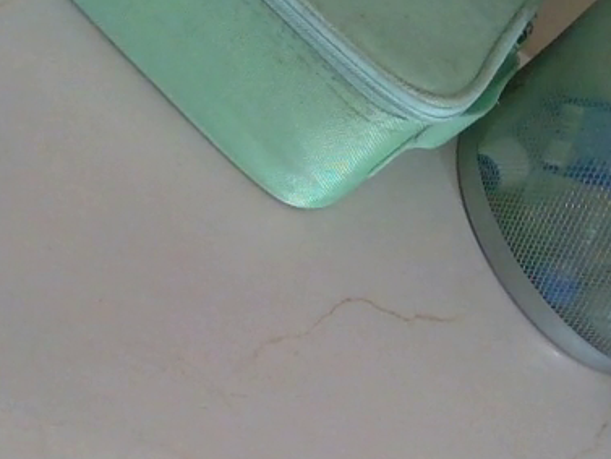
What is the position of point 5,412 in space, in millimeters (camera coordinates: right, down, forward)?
(-101, 62, 206)

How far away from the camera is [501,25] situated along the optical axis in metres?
0.33

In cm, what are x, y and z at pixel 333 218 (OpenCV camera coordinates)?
(1.4, -0.6, 33.2)

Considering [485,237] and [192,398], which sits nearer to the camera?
[192,398]

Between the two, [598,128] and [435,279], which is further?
[435,279]

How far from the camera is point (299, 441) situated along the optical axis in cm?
26.1

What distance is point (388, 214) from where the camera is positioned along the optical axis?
357 mm

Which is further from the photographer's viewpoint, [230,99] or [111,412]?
[230,99]

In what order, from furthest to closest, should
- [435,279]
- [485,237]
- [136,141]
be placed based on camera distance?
[485,237] > [435,279] > [136,141]

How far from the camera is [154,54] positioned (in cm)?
29.1

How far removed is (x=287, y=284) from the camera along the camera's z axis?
0.30m

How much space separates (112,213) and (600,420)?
0.991 ft

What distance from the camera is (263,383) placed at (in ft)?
0.87

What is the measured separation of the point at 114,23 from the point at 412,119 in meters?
0.14

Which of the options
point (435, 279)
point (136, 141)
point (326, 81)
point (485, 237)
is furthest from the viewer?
point (485, 237)

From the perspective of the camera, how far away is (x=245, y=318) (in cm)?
27.5

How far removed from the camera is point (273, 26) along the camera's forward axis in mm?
257

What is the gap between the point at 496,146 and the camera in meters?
0.38

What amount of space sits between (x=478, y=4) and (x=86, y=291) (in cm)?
23.8

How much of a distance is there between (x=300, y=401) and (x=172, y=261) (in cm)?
8.1

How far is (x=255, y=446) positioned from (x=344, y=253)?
0.11m

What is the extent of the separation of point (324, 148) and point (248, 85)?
0.141 feet

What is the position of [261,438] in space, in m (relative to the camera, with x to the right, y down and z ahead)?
(-0.018, 0.084, 0.253)
